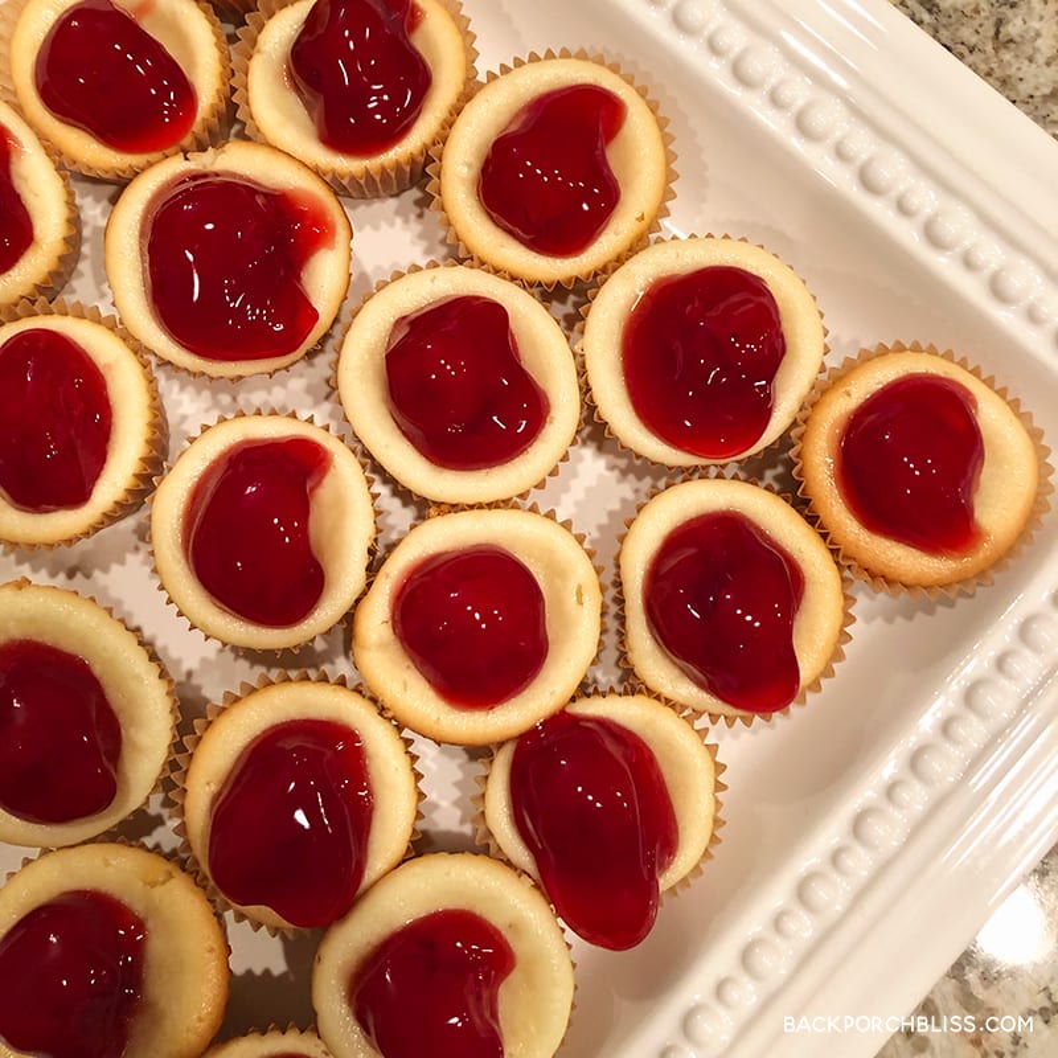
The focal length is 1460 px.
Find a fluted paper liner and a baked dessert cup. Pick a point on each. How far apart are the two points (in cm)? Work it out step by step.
Fluted paper liner: pixel (185, 762), depth: about 29.7 cm
Baked dessert cup: pixel (631, 799), depth: about 27.9 cm
Gap in the image plane: about 9.0 cm
Depth gap = 29.7 - 27.9 = 1.8 cm
Straight-line distance = sqrt(gap in the image plane^2 + depth gap^2) = sqrt(9.0^2 + 1.8^2) = 9.2 cm
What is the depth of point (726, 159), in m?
0.31
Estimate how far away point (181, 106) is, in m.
0.30
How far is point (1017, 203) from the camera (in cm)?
29.0
